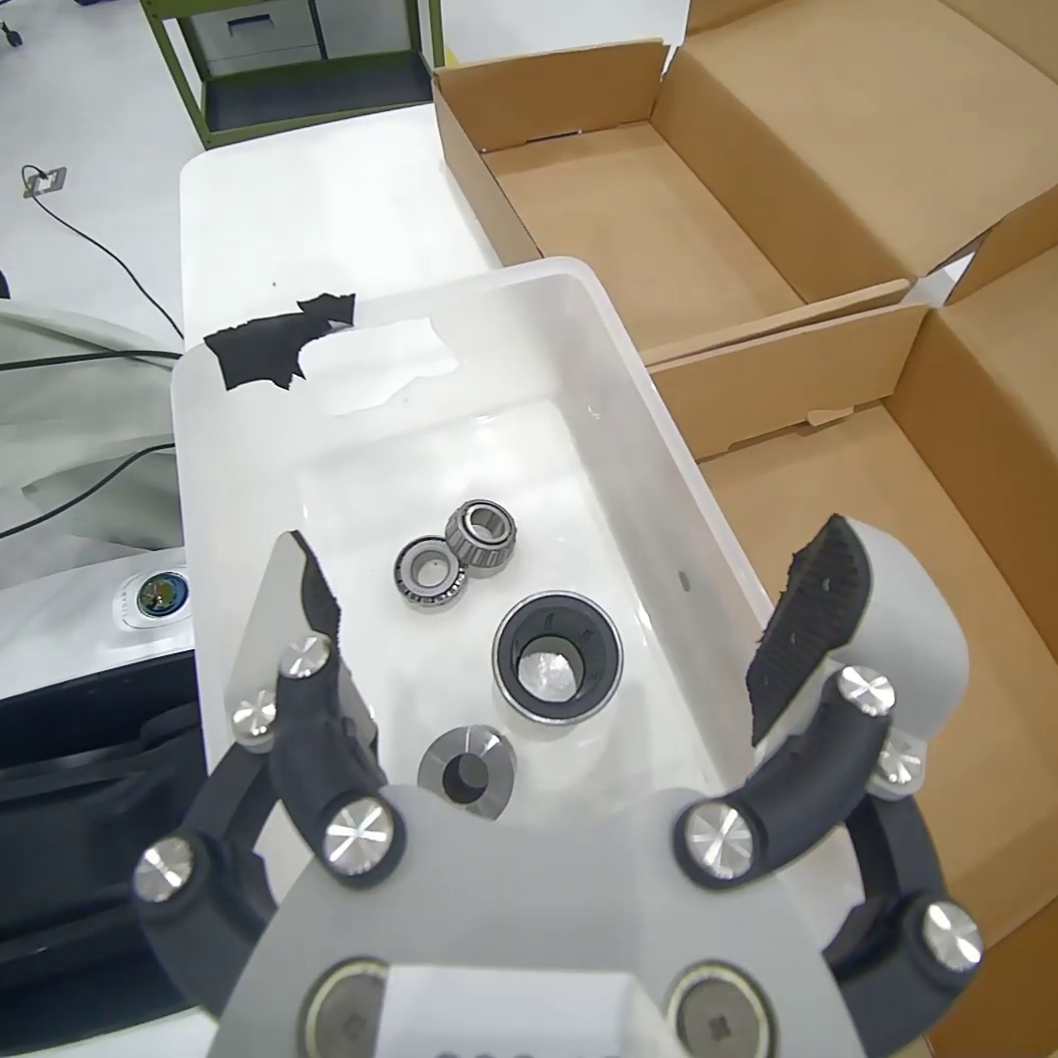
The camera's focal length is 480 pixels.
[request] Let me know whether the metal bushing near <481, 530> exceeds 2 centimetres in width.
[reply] Yes
